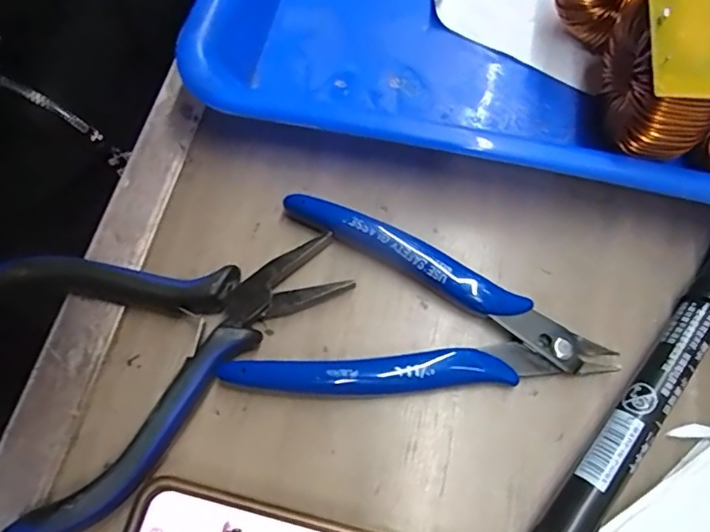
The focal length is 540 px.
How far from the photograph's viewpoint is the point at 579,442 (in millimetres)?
171

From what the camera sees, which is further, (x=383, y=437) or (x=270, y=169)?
(x=270, y=169)

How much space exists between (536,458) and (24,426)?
16.1 centimetres

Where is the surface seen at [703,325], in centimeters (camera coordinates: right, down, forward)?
(11.3, 1.9, 16.8)

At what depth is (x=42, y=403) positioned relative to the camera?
0.586 feet

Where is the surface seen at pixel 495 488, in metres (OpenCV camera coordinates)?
(0.044, 0.070, 0.169)

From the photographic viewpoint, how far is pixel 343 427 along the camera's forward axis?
17.5cm

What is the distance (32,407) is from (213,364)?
0.060 meters

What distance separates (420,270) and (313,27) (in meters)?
0.122

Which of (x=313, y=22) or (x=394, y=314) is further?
(x=313, y=22)

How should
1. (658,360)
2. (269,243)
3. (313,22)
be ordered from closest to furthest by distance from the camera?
(658,360), (269,243), (313,22)

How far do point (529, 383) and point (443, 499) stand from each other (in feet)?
0.152

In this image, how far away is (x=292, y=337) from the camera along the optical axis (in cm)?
18.5

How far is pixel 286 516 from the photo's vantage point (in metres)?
0.156

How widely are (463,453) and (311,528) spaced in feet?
0.172

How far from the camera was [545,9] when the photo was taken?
229 mm

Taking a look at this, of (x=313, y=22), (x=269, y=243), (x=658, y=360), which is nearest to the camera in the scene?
(x=658, y=360)

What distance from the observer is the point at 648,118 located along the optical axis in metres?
0.167

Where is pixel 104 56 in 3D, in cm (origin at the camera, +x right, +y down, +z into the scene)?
(-15.7, -13.2, 34.3)

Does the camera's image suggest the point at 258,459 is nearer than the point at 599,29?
Yes

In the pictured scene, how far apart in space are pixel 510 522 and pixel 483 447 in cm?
2.3

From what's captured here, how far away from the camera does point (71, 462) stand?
0.172 m

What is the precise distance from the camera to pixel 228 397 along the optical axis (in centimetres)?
17.8
